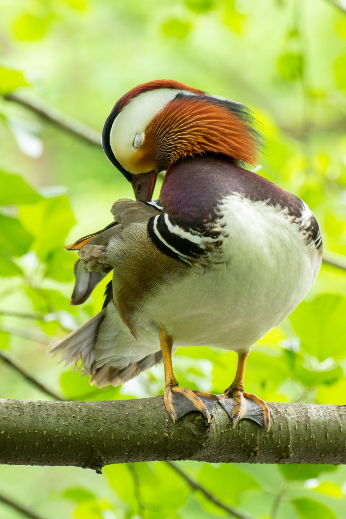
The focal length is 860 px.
Operator: What does the bird perched on branch measure across?
Options: 118 millimetres | 79 millimetres | 177 millimetres | 264 millimetres
Robot: 177 millimetres
Operator: Along the viewing direction, how far away is the bird perched on branch?
Options: 567 millimetres | 826 millimetres
Robot: 567 millimetres
